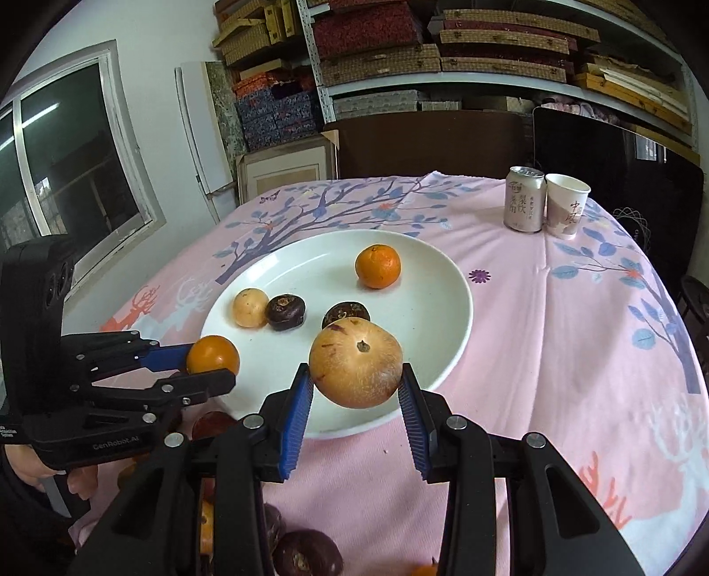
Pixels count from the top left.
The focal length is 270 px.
What's nearer the camera in this picture, the spot at x=428, y=211 or the drink can located at x=524, y=205? Reply in plain English.

The drink can located at x=524, y=205 is closer to the camera.

What depth would a depth sensor at the camera report for the paper cup located at x=566, y=206 (meters)? No need to be exact. Reply in plain English.

The depth is 0.28 metres.

Which is further off, the pale speckled round fruit located at x=356, y=362 or the spot at x=357, y=487? Reply in plain English.

The spot at x=357, y=487, by depth.

Depth estimate for the spot at x=497, y=242, please. (in meters) No need to be exact. Reply in plain English.

About 0.33 metres from the camera.

